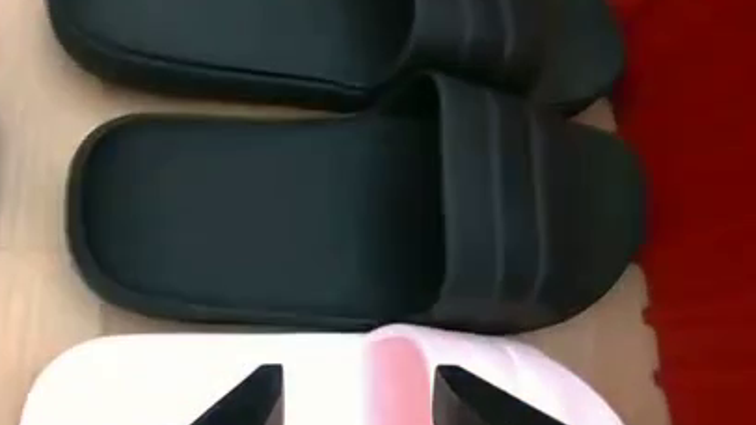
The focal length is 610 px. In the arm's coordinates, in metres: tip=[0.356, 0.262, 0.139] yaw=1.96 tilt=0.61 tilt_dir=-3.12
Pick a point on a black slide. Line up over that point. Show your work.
Black slide: pixel (269, 23)
Where the gripper would land: (247, 400)
Gap right in the image ~ 0.003 m
Gap up in the image ~ 0.149 m
Image right, in the arm's axes = (cos(yaw), sin(yaw)) = (cos(1.96), sin(1.96)) = (-0.379, 0.925)
Image up, in the arm's axes = (-sin(yaw), cos(yaw)) = (-0.925, -0.379)
Move = gap right * image right + gap up * image up = 0.003 * (-0.379, 0.925) + 0.149 * (-0.925, -0.379) = (-0.139, -0.054) m
Goal = tip + move = (0.356, 0.262) + (-0.139, -0.054) = (0.217, 0.208) m
Length of the move = sqrt((-0.139)**2 + (-0.054)**2) = 0.149 m
Already lined up (within 0.02 m)? 0.149 >= 0.02, so no
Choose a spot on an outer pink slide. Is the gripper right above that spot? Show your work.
Outer pink slide: pixel (123, 390)
Where the gripper would land: (247, 400)
Gap right in the image ~ -0.045 m
Gap up in the image ~ 0.003 m
Image right, in the arm's axes = (cos(yaw), sin(yaw)) = (cos(1.96), sin(1.96)) = (-0.379, 0.925)
Image up, in the arm's axes = (-sin(yaw), cos(yaw)) = (-0.925, -0.379)
Move = gap right * image right + gap up * image up = -0.045 * (-0.379, 0.925) + 0.003 * (-0.925, -0.379) = (0.014, -0.043) m
Goal = tip + move = (0.356, 0.262) + (0.014, -0.043) = (0.370, 0.219) m
Length of the move = sqrt(0.014**2 + (-0.043)**2) = 0.045 m
Lined up (within 0.02 m)? 0.045 >= 0.02, so no
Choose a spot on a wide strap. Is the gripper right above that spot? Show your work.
Wide strap: pixel (492, 187)
Where the gripper would land: (247, 400)
Gap right in the image ~ 0.083 m
Gap up in the image ~ 0.077 m
Image right, in the arm's axes = (cos(yaw), sin(yaw)) = (cos(1.96), sin(1.96)) = (-0.379, 0.925)
Image up, in the arm's axes = (-sin(yaw), cos(yaw)) = (-0.925, -0.379)
Move = gap right * image right + gap up * image up = 0.083 * (-0.379, 0.925) + 0.077 * (-0.925, -0.379) = (-0.103, 0.048) m
Goal = tip + move = (0.356, 0.262) + (-0.103, 0.048) = (0.253, 0.310) m
Length of the move = sqrt((-0.103)**2 + 0.048**2) = 0.114 m
Lined up (within 0.02 m)? 0.114 >= 0.02, so no
